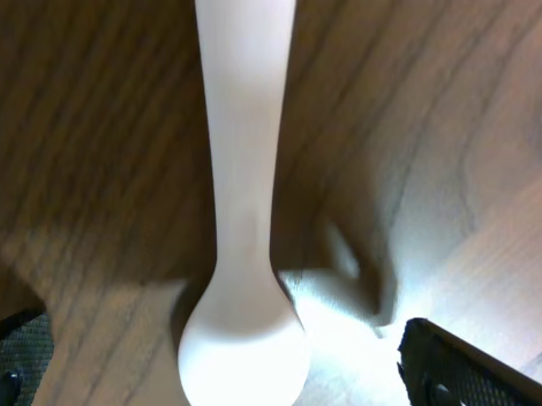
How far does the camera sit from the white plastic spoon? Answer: Around 9.1 cm.
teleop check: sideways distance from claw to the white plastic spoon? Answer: 0.6 cm right, approximately.
